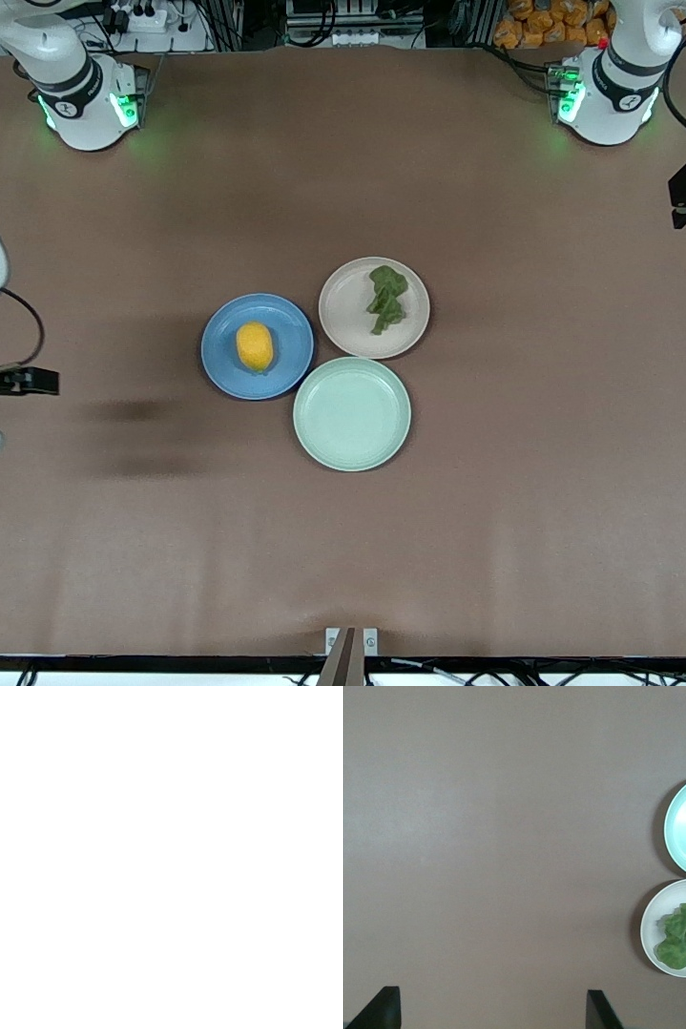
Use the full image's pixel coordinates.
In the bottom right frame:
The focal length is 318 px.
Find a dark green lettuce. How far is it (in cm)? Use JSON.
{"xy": [677, 939], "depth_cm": 59.9}
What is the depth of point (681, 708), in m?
0.58
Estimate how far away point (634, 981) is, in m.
0.65
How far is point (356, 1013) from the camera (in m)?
0.66
